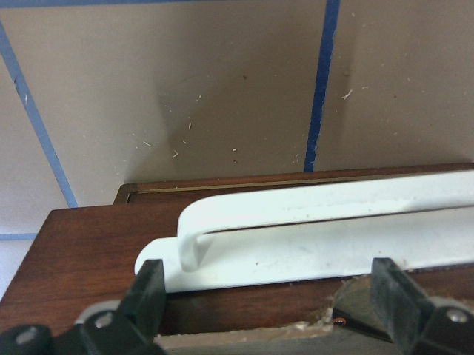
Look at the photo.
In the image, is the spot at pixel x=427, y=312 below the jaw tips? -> Yes.
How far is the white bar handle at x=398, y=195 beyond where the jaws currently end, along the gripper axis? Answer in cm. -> About 0.7 centimeters along the axis.
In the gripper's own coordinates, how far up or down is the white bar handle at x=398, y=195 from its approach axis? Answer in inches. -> Go 1.2 inches up.
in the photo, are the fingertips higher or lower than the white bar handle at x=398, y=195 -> In the photo, the fingertips appear lower than the white bar handle at x=398, y=195.
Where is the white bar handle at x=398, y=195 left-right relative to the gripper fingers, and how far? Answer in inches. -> Around 2.4 inches right.
